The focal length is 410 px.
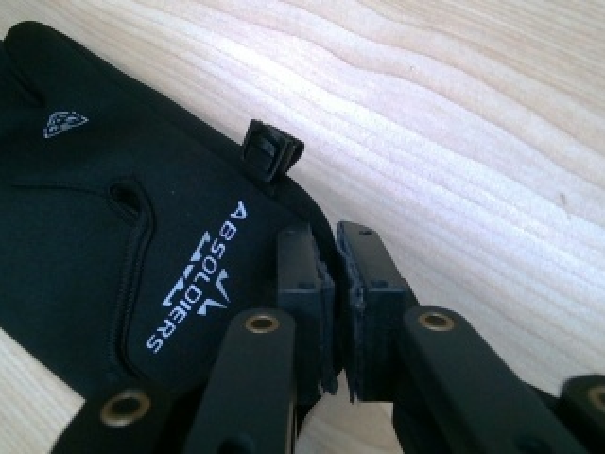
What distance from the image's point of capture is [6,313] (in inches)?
5.73

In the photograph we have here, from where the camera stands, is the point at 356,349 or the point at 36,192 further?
the point at 36,192

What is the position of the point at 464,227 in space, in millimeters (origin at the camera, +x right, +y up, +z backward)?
(58, 0, -150)

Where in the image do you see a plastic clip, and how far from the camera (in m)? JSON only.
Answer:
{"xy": [271, 150], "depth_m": 0.117}

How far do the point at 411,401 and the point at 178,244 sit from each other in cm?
8.5

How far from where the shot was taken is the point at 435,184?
6.11 inches

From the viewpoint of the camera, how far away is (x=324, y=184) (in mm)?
160

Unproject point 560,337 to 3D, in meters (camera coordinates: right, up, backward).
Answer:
(0.085, -0.037, -0.137)

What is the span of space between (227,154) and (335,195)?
0.045 meters

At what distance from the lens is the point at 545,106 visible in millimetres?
159

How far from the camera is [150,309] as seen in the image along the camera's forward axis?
0.124m

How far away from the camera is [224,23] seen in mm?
185

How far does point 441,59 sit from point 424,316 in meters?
0.133

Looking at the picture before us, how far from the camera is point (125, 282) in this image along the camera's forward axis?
0.130 meters

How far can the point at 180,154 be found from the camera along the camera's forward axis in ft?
0.469

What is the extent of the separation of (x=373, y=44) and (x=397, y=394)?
146mm

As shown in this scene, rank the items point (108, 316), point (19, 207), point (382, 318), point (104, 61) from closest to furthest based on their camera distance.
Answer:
point (382, 318) < point (108, 316) < point (19, 207) < point (104, 61)
